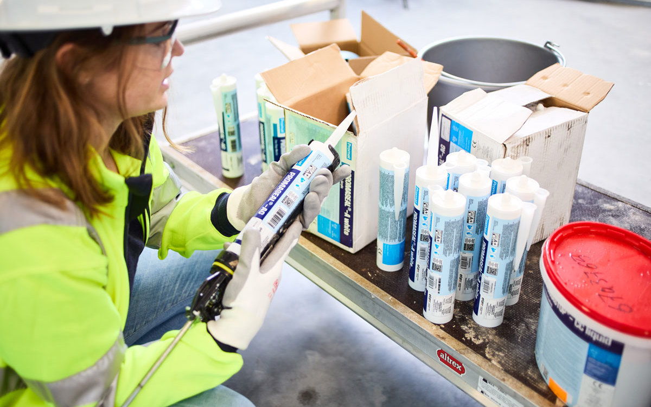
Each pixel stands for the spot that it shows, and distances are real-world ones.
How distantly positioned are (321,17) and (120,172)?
4.19 metres

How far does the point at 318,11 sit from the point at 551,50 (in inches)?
35.6

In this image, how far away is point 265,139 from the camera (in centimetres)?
155

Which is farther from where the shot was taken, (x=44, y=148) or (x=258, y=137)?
(x=258, y=137)

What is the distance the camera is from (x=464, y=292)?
113 centimetres

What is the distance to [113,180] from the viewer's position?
89 cm

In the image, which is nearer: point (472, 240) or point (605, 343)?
point (605, 343)

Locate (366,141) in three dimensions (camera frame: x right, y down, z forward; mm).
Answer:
(92, -139, 1166)

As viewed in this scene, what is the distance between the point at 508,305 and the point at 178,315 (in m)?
0.86

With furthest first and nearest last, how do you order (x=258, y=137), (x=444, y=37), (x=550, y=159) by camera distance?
(x=444, y=37), (x=258, y=137), (x=550, y=159)

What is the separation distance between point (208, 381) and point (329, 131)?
1.95 feet

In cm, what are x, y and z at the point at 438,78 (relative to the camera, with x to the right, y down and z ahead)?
(31, -34, 142)

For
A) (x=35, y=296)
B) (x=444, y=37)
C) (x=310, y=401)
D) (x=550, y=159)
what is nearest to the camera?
(x=35, y=296)

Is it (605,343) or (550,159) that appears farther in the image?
(550,159)

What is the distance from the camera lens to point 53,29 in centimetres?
73

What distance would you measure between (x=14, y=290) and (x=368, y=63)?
1119 mm

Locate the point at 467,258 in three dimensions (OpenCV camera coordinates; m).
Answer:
(0.30, 0.12, 1.09)

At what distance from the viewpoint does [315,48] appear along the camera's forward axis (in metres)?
1.67

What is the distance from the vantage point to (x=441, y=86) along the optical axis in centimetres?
151

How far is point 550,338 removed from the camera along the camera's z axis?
2.95 feet

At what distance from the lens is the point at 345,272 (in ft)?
4.09

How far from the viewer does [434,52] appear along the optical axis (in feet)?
5.57

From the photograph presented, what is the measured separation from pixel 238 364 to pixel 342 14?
1.59 meters
